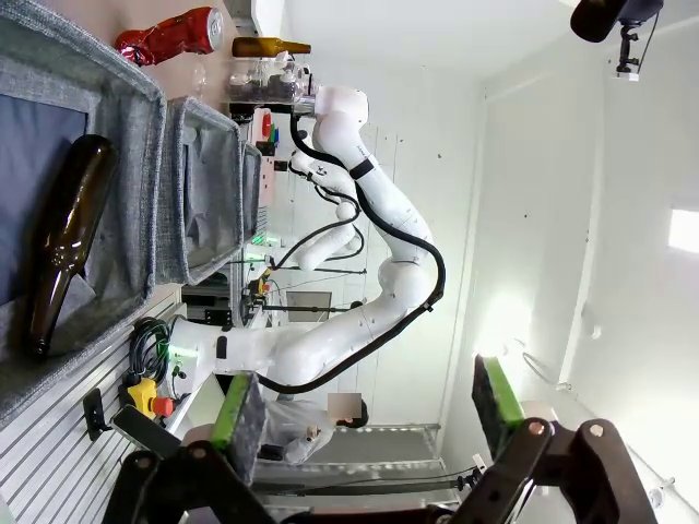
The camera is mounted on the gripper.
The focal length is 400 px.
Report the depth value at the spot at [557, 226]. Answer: The depth of the spot at [557, 226] is 2.3 m.
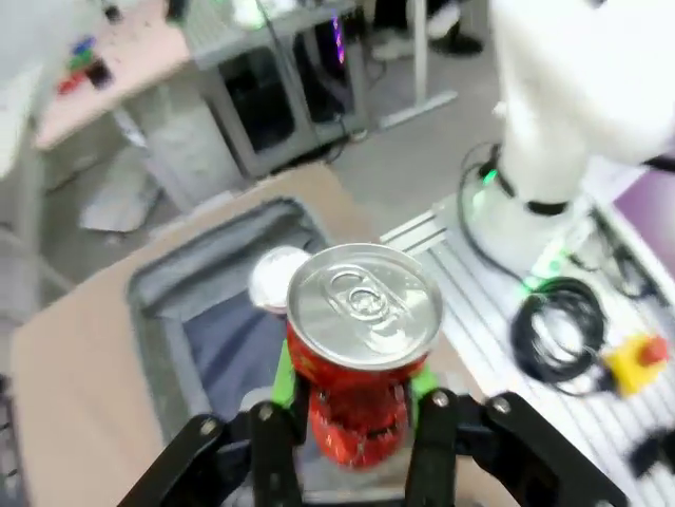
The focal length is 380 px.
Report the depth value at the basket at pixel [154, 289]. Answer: The depth of the basket at pixel [154, 289] is 0.4 m.
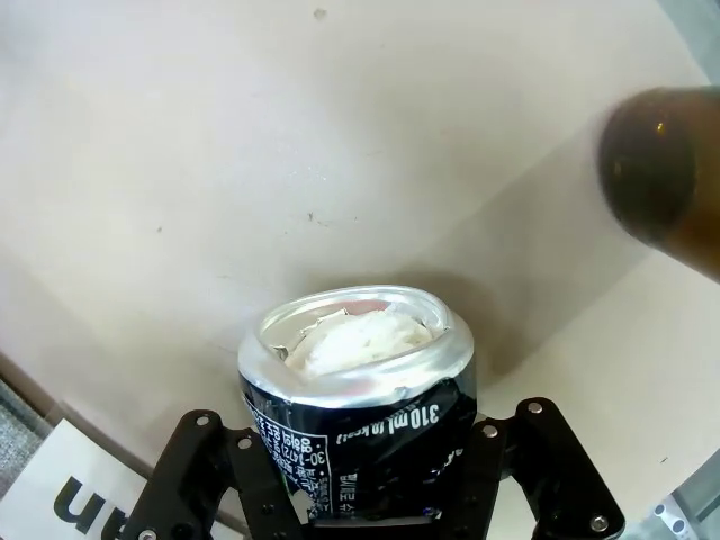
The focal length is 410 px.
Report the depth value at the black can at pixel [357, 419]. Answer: The depth of the black can at pixel [357, 419] is 0.1 m.
